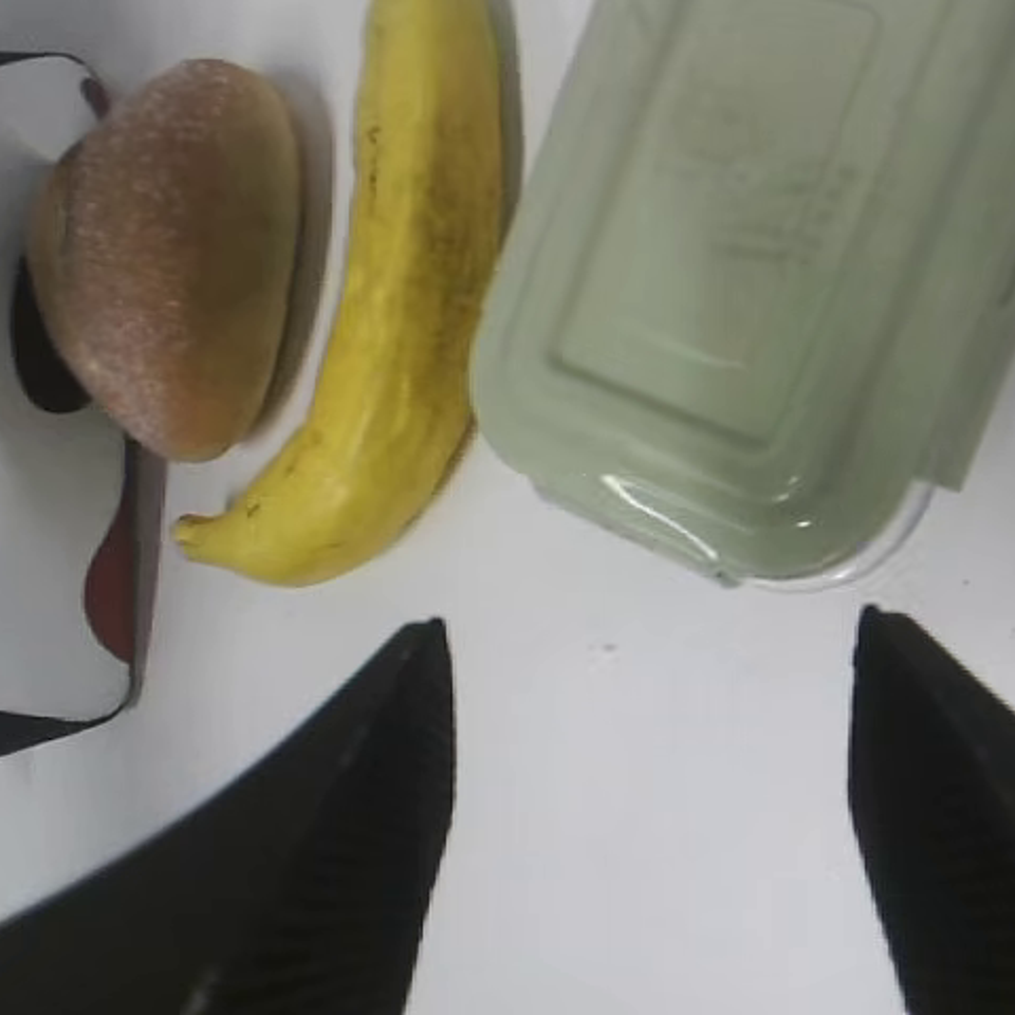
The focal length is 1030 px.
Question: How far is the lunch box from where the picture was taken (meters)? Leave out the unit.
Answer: 0.187

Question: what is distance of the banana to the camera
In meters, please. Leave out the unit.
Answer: 0.259

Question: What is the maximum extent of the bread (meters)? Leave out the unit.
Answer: 0.107

